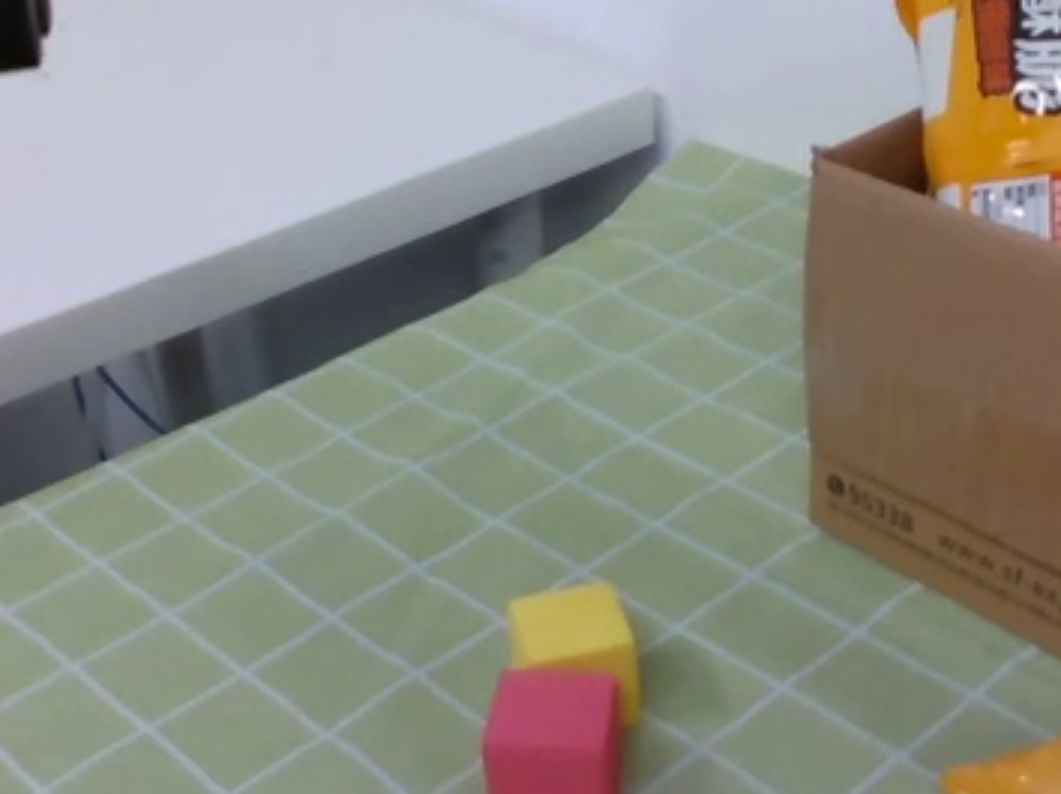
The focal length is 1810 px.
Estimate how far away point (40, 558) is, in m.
0.706
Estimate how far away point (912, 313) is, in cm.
59.5
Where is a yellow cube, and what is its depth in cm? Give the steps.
Position in the image: (576, 630)
Endpoints: (511, 654), (636, 654)
Span in pixels = 636 - 511 = 125 px
Real span ≈ 4.1 cm
Depth = focal length × real span / span in pixels = 1810 × 4.1 / 125 = 59.4 cm
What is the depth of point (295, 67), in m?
1.069
